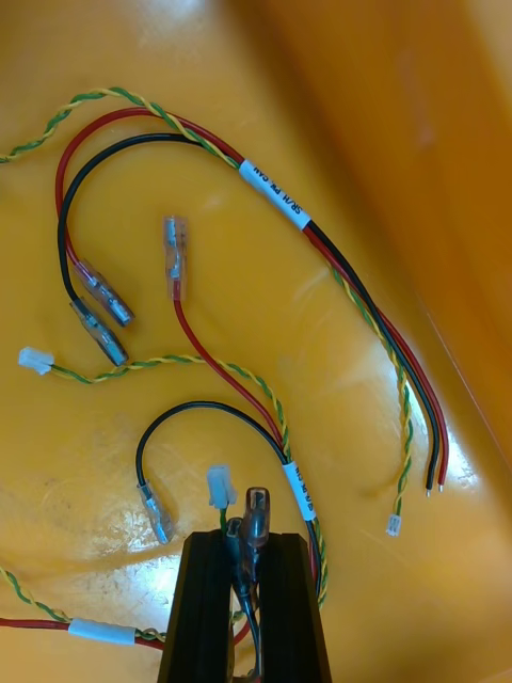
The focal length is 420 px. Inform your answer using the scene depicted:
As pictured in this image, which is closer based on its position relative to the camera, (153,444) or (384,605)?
(153,444)

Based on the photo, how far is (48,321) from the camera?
0.409 ft

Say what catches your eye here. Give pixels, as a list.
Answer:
- red-and-black wire cable (300, 492)

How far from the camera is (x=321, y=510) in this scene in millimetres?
144

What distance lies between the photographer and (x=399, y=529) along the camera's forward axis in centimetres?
14.7

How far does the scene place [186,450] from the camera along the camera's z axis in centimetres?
13.7

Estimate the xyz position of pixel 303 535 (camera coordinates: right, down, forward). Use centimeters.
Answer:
(2.0, 6.8, 14.7)

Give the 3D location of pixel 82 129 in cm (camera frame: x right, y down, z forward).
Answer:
(-4.3, -5.6, 11.0)

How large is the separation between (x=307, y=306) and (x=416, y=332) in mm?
34

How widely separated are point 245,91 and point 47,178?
5.8 centimetres

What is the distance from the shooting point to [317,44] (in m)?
0.096

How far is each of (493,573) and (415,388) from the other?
0.083 meters

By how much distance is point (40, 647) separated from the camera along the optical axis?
6.40 inches

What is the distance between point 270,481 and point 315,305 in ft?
0.201

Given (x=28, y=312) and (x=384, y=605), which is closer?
(x=28, y=312)

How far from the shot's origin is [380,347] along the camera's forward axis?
0.127 m

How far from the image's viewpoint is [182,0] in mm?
102
